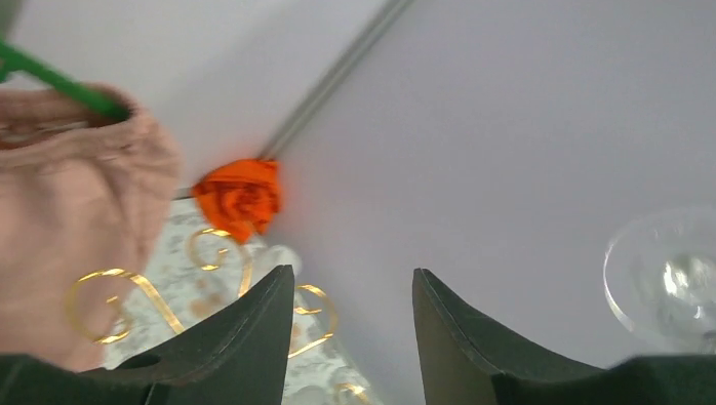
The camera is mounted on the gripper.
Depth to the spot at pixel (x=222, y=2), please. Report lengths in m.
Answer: Approx. 0.606 metres.
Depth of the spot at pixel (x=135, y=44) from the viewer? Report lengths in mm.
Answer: Approx. 571 millimetres.
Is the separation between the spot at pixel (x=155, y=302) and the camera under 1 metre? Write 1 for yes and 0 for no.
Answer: 1
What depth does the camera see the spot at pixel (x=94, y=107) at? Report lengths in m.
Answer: Approx. 0.293 metres.
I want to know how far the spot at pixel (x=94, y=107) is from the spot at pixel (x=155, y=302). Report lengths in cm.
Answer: Approx. 48.7 centimetres.
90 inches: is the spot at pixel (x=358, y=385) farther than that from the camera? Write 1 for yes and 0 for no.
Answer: 0
